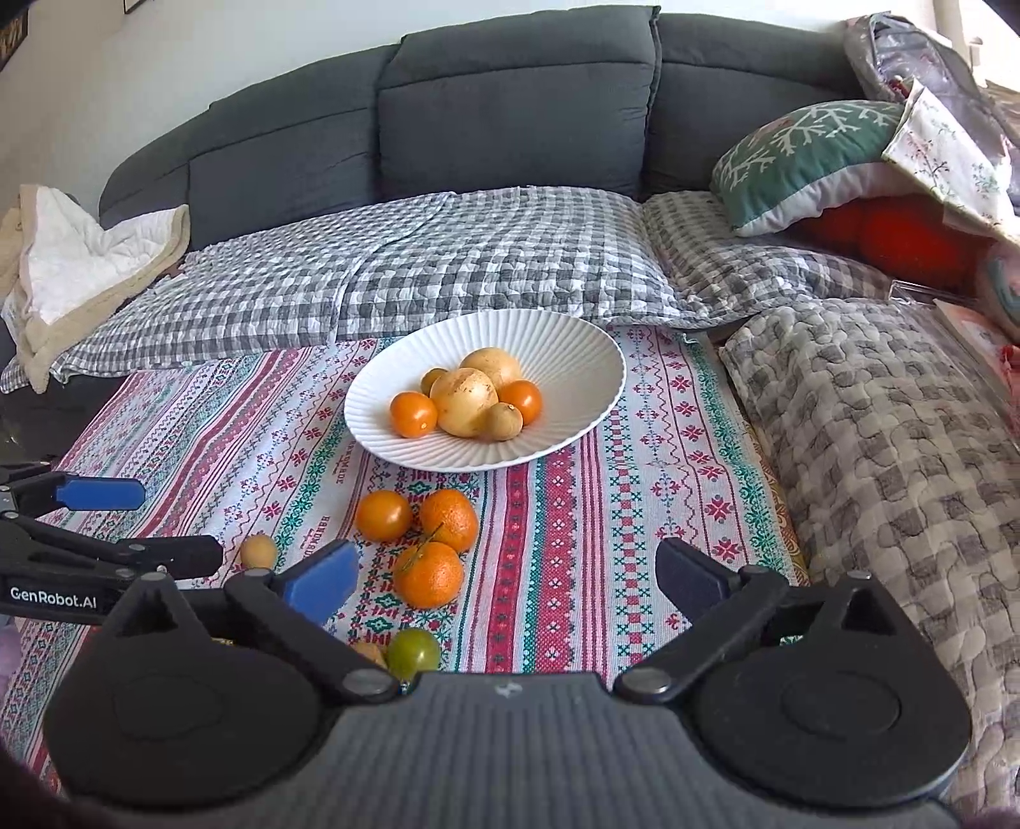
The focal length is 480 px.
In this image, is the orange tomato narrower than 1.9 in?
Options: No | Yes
Yes
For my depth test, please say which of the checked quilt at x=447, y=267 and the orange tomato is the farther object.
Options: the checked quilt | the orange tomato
the checked quilt
